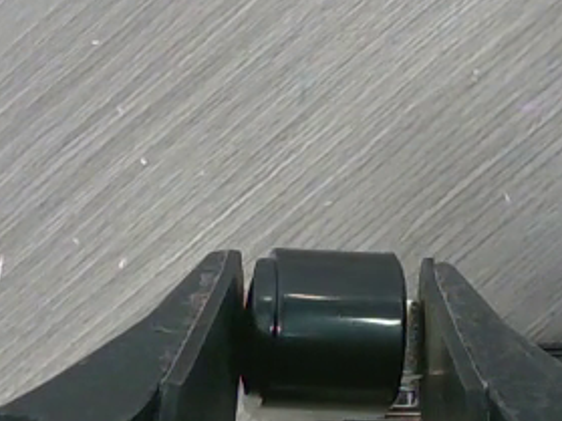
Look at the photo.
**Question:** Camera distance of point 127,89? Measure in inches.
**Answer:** It's roughly 13.4in from the lens.

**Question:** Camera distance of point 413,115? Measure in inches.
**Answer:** It's roughly 11.5in from the lens.

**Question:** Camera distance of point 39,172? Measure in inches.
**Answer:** It's roughly 13.7in from the lens.

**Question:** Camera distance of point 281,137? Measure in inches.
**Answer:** It's roughly 12.2in from the lens.

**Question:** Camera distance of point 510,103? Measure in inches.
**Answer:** It's roughly 11.0in from the lens.

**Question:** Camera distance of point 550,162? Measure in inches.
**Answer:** It's roughly 10.7in from the lens.

